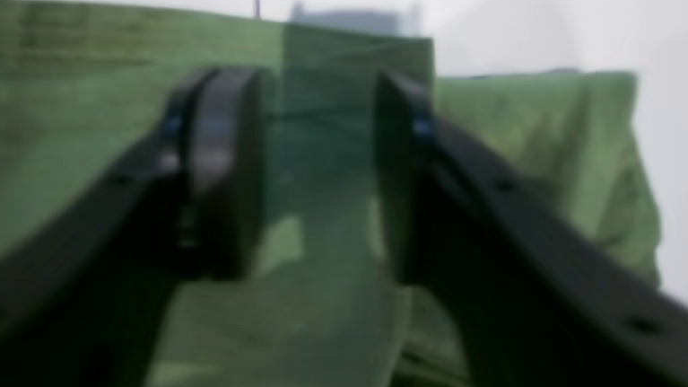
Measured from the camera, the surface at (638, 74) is 0.140 metres away.
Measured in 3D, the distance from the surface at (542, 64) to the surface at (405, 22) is 0.040 metres.
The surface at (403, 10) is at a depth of 0.131 metres.
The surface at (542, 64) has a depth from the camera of 0.138 metres.
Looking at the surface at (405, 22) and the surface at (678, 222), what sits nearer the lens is the surface at (405, 22).
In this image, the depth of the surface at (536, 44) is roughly 0.136 metres.
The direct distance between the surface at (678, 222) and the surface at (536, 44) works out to 0.073 metres.
